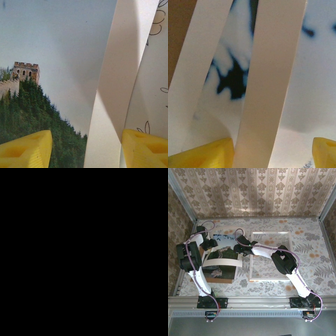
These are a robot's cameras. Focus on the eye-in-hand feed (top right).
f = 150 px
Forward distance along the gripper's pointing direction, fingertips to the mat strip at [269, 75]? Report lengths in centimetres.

1.4 centimetres

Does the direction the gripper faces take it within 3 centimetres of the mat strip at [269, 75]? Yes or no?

No

